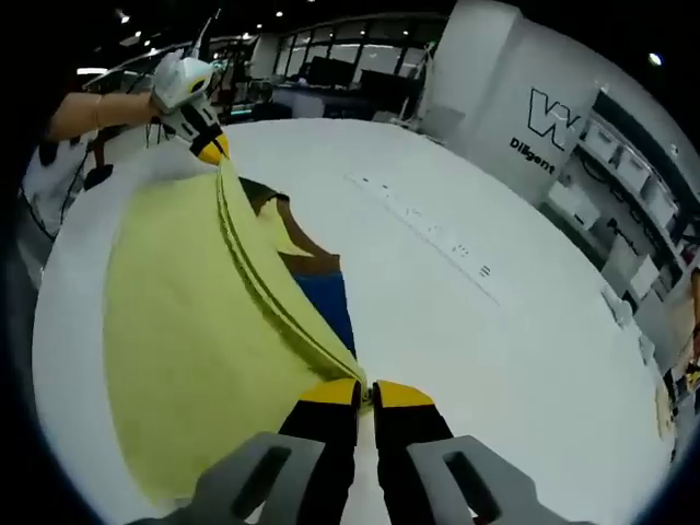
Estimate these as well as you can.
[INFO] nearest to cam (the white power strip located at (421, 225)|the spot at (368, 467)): The spot at (368, 467).
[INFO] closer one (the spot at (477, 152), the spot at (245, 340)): The spot at (245, 340).
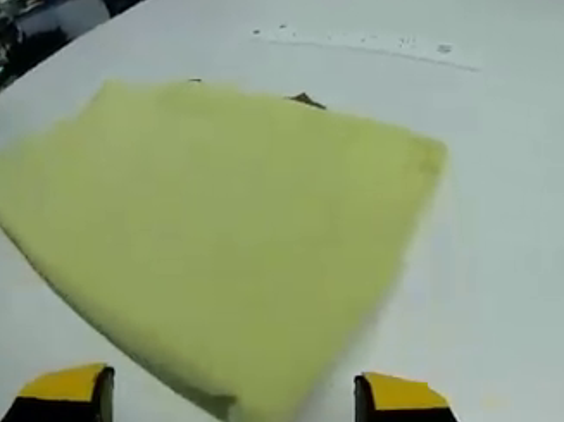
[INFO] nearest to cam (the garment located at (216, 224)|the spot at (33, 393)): The spot at (33, 393).
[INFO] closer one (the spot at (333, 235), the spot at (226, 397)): The spot at (226, 397).
